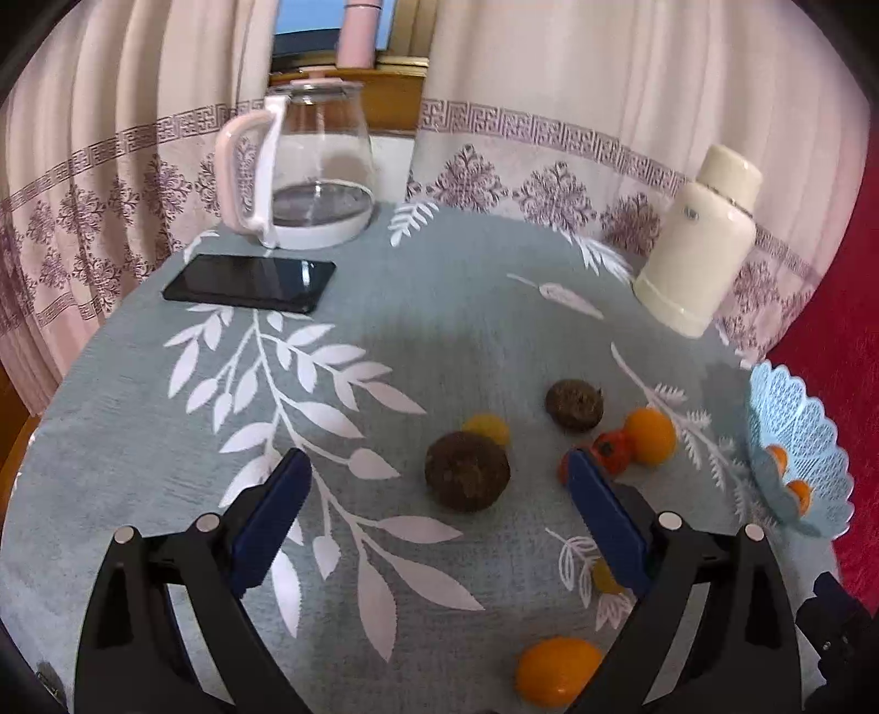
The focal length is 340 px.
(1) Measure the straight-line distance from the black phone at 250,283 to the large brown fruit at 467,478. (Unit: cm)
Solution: Somewhere around 24.8 cm.
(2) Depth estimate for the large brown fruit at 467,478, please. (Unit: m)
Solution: Around 0.159 m.
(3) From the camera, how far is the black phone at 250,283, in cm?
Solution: 26.8 cm from the camera.
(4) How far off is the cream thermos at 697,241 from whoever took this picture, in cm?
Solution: The depth is 28.9 cm.
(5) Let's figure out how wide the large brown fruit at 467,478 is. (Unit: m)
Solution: 0.043 m wide.
